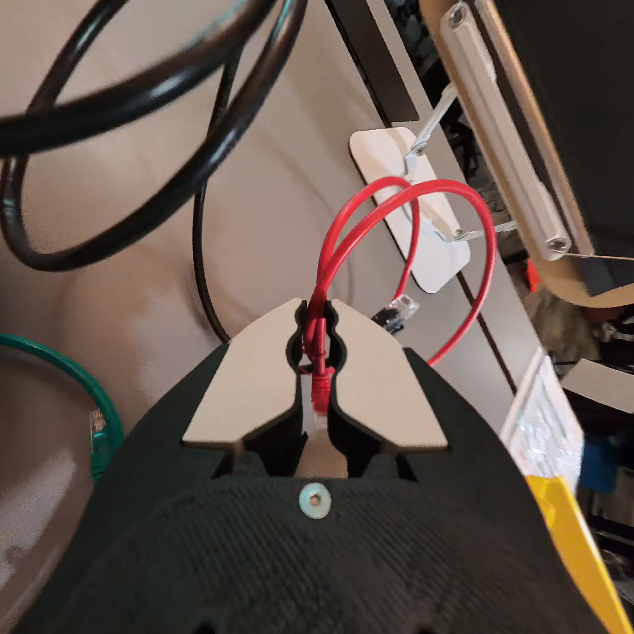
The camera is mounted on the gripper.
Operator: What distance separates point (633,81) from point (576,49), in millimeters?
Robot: approximately 44 millimeters
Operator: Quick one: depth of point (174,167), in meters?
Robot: approximately 0.203 meters
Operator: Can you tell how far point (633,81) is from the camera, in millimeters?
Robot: approximately 182 millimeters
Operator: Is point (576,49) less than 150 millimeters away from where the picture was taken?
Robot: no
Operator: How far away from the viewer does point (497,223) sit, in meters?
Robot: approximately 2.460 meters
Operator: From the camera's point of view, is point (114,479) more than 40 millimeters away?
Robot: yes
